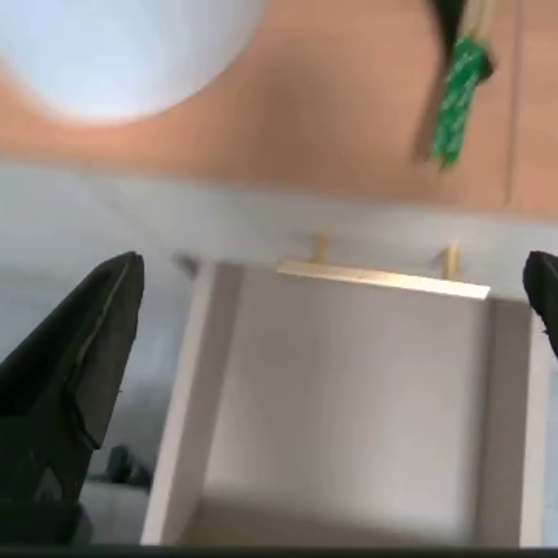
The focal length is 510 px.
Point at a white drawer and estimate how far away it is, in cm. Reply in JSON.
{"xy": [358, 408], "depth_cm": 63.4}
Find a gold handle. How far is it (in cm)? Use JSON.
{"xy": [313, 268], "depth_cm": 38.5}
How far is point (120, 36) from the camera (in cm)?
21.6
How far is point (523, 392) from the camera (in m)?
0.533
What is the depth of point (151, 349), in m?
1.035
